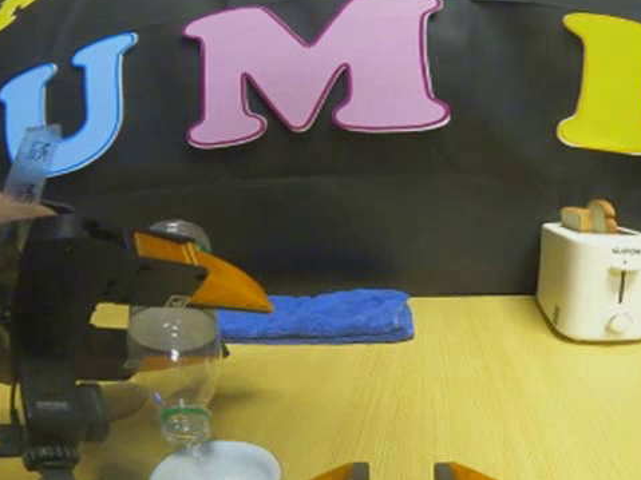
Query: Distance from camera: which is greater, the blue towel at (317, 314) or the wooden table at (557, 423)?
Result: The blue towel.
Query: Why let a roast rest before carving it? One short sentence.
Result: Resting lets the juices settle so the meat stays moist when cut.
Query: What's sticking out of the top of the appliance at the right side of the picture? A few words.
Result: Slices of bread
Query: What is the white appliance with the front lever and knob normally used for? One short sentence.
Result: It is used to toast slices of bread.
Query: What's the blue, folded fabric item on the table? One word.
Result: Towel
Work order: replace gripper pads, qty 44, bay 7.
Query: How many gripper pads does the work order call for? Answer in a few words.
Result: 44 gripper pads
